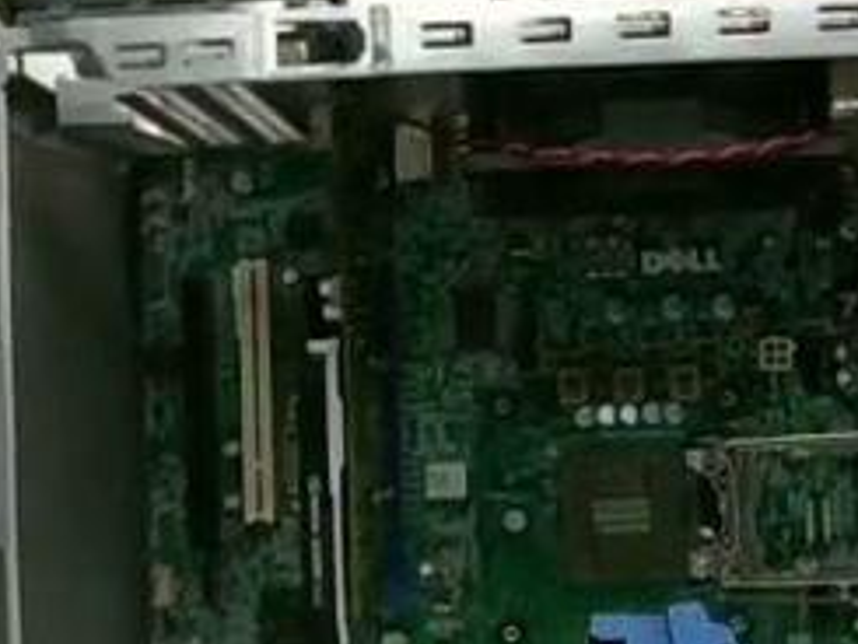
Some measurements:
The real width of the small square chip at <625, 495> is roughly 4.4 centimeters.
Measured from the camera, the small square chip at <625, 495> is 45.5 centimeters away.
